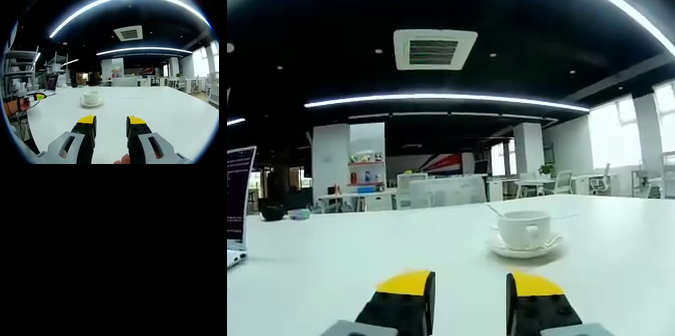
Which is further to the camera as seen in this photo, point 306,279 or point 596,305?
point 306,279

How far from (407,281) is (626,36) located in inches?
137.66

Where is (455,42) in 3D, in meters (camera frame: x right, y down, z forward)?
(0.035, -1.469, 2.265)

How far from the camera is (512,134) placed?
592.4 cm

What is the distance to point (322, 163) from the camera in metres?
4.887

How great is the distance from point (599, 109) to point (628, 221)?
5697mm

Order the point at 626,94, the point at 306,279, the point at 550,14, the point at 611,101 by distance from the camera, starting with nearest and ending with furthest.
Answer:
the point at 306,279 → the point at 550,14 → the point at 626,94 → the point at 611,101

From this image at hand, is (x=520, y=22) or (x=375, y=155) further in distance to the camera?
(x=375, y=155)

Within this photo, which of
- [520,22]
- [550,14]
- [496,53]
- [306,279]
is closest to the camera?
[306,279]

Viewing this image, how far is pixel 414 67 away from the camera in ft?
9.201

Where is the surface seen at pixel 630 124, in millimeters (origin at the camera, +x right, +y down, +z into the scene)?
(4162, -1067, 3796)

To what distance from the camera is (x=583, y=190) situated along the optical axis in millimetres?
3831

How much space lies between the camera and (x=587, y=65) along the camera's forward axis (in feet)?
9.400

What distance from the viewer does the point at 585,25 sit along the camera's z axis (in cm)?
190.7

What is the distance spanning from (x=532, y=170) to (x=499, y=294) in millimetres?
5786

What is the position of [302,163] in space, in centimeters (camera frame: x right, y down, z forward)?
(-384.2, -16.0, 474.4)

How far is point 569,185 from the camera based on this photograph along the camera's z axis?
3772mm

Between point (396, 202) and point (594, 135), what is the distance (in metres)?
5.150

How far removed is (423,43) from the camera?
226.2cm

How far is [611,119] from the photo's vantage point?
4.342 metres

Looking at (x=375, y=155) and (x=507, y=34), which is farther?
(x=375, y=155)

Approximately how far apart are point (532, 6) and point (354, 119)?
4697mm

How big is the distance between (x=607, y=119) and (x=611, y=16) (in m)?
3.617
